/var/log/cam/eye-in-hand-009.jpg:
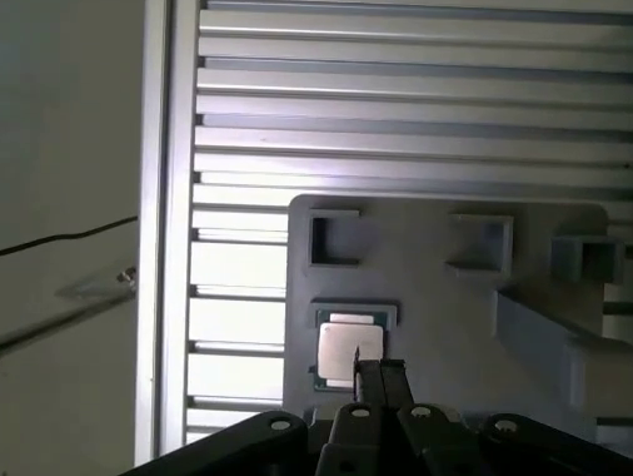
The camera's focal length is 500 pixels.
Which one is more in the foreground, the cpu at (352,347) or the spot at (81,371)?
cpu at (352,347)
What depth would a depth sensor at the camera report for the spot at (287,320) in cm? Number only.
34.1
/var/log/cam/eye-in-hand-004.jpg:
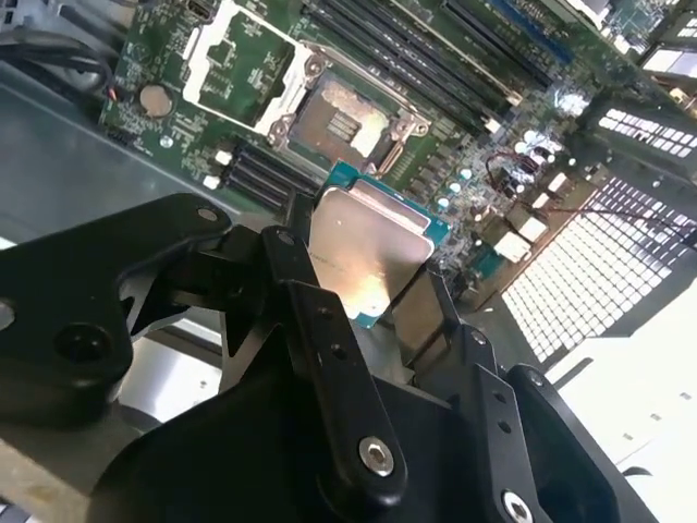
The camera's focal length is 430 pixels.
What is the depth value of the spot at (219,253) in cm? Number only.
10.1
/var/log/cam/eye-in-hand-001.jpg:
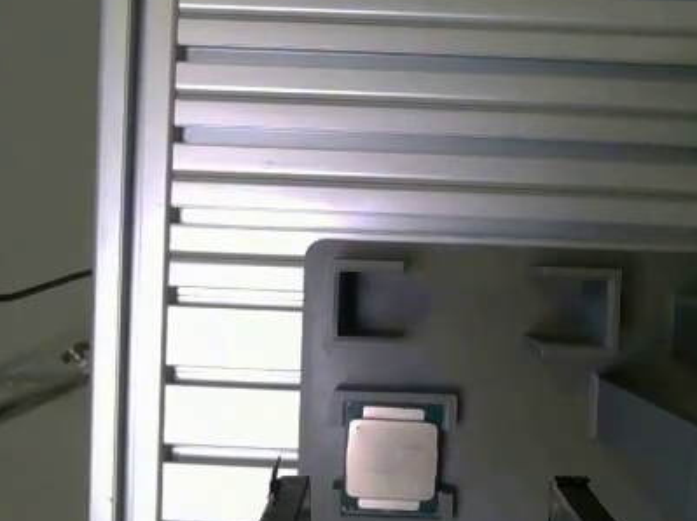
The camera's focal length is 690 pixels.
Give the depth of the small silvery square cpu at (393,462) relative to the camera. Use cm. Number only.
31.8
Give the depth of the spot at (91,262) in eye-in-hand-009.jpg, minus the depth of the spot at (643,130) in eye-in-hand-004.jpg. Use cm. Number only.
95.8
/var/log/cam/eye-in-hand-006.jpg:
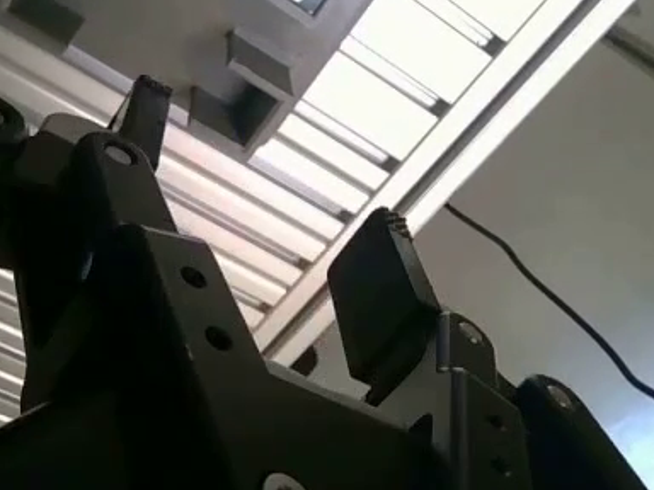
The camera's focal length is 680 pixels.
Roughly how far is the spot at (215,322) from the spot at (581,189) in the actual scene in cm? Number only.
142.7
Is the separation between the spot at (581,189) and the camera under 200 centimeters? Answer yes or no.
Yes
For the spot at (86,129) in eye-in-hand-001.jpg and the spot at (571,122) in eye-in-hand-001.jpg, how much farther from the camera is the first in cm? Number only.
85.2
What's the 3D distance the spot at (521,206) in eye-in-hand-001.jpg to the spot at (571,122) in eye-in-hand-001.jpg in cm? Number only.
4.8
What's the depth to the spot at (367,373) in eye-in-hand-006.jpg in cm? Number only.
13.0
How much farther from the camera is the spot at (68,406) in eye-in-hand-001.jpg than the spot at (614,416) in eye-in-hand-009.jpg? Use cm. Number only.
99.6
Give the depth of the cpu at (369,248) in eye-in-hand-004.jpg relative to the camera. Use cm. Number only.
13.7
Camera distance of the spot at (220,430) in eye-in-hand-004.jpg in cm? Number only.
6.4
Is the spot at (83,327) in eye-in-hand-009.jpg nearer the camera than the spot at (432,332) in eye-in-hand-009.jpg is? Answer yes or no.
No
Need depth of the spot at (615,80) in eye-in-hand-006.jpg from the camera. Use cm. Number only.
126.9
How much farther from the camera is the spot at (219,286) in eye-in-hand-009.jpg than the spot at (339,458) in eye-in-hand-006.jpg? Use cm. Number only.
27.6
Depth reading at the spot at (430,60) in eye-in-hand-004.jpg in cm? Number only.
27.5
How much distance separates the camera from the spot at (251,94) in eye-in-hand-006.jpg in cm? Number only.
32.2
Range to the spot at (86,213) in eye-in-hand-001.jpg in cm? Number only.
118.8
